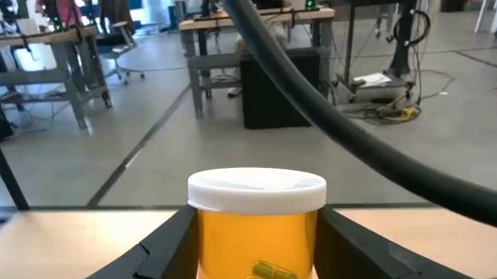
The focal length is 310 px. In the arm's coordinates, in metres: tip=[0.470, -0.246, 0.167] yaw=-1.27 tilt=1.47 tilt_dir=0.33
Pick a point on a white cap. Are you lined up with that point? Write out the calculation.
White cap: pixel (243, 190)
Going straight down, the gripper lands at: (261, 221)
Gap right in the picture ≈ -0.002 m
Gap up in the picture ≈ -0.015 m (measured in the arm's xy plane; from this camera angle, the point appears above the landing spot)
Picture right, in the arm's axes = (cos(yaw), sin(yaw)) = (cos(-1.27), sin(-1.27)) = (0.296, -0.955)
Picture up, in the arm's axes = (-sin(yaw), cos(yaw)) = (0.955, 0.296)
Move = gap right × picture right + gap up × picture up = -0.002 × (0.296, -0.955) + (-0.015) × (0.955, 0.296) = (-0.015, -0.003) m
New position = tip + move = (0.470, -0.246) + (-0.015, -0.003) = (0.455, -0.249) m
Distance to move = √((-0.015)² + (-0.003)²) = 0.015 m
Lined up (within 0.02 m)? 0.015 < 0.02, so yes
